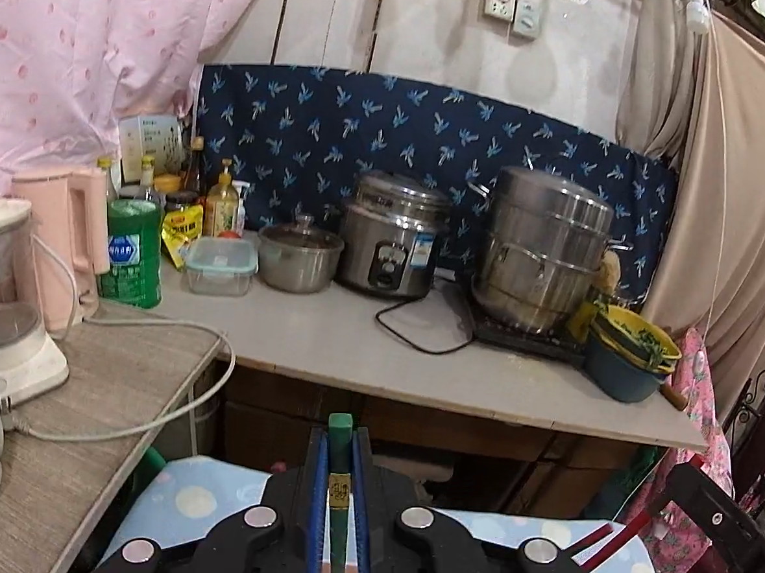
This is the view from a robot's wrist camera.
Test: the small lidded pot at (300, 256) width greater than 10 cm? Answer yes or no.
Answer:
yes
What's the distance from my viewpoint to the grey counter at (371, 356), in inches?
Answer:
Estimated at 27 in.
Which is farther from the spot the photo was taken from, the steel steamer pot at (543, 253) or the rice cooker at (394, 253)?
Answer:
Probably the rice cooker.
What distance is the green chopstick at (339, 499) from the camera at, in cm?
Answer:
Estimated at 12 cm.
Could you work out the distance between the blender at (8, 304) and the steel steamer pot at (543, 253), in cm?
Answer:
The distance is about 91 cm.
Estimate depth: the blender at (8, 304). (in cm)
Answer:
About 41 cm from the camera.
